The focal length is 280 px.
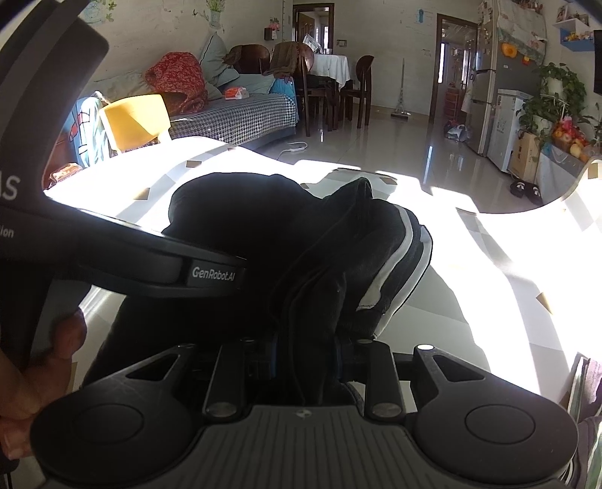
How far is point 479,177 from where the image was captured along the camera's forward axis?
1.72 meters

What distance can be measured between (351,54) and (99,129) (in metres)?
4.28

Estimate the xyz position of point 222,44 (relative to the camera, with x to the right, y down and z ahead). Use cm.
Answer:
(-64.8, -176.3, 170.6)

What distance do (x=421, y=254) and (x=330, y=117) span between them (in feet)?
8.77

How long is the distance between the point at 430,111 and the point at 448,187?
3135mm

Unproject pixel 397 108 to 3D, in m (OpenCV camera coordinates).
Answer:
(1.513, -2.432, 3.816)

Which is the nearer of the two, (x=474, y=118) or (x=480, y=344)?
(x=480, y=344)

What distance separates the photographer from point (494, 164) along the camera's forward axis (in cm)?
204.5

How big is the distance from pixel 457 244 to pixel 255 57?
88.22 inches

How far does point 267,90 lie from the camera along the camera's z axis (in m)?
1.77

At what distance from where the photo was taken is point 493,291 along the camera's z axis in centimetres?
32.1

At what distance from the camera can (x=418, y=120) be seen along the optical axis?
3718mm

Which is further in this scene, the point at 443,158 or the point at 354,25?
the point at 354,25

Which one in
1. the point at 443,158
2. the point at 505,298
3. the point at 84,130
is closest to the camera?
the point at 505,298

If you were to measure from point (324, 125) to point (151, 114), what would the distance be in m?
2.05

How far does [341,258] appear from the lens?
0.13 m

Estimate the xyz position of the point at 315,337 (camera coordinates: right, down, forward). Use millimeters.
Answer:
(5, 29, 106)

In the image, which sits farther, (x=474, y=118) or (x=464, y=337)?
(x=474, y=118)

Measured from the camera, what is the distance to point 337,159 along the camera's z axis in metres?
1.77

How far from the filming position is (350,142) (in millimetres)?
2192

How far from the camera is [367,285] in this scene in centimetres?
13.0

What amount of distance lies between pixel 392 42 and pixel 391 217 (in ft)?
15.62

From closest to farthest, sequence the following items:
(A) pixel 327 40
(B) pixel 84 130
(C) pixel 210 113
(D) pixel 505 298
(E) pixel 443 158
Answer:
(D) pixel 505 298
(B) pixel 84 130
(C) pixel 210 113
(E) pixel 443 158
(A) pixel 327 40
